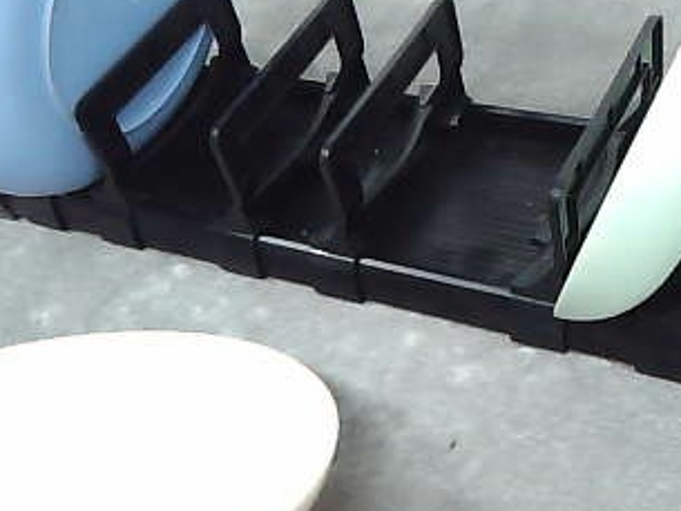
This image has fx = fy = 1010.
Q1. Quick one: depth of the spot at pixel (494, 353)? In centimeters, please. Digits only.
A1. 38.6

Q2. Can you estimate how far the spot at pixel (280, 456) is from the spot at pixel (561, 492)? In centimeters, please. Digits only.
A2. 9.8

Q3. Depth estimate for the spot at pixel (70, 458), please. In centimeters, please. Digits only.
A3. 37.6

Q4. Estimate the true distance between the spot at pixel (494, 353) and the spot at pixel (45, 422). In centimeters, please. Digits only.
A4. 17.1

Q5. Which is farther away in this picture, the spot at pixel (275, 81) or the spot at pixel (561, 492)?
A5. spot at pixel (275, 81)

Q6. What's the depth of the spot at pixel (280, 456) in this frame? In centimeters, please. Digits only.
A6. 34.6

